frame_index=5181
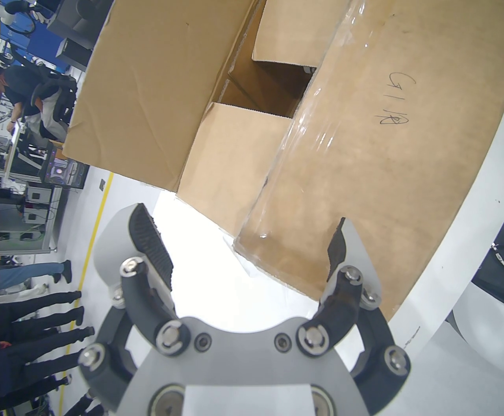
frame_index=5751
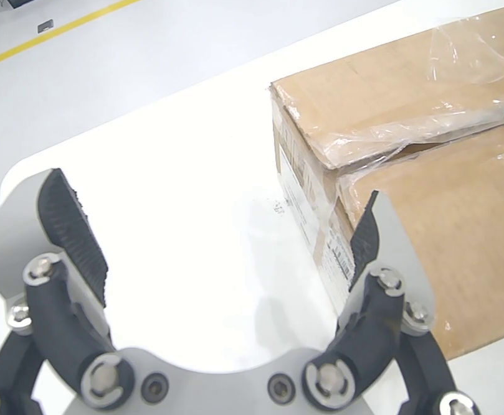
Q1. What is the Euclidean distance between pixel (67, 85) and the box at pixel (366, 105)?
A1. 186.2 cm

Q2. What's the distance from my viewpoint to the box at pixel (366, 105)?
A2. 25.0 cm

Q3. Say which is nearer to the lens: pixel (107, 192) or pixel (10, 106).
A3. pixel (107, 192)

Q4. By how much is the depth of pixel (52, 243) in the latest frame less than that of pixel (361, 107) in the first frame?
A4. 5.2 cm

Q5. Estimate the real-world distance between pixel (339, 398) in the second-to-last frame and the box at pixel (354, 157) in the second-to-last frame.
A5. 13.7 cm

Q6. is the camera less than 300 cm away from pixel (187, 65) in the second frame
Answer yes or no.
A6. yes

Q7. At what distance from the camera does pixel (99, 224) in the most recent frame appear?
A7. 41.6 cm

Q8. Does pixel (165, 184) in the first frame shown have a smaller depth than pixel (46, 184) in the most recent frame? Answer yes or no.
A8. no

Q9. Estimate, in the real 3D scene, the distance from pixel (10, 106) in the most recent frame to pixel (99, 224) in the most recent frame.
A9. 173.6 cm

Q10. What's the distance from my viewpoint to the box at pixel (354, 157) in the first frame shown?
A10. 13.5 cm

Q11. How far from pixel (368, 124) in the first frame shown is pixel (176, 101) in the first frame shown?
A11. 18.7 cm

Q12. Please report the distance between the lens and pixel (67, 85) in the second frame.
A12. 155.8 cm

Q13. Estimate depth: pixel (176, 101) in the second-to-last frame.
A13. 20.1 cm

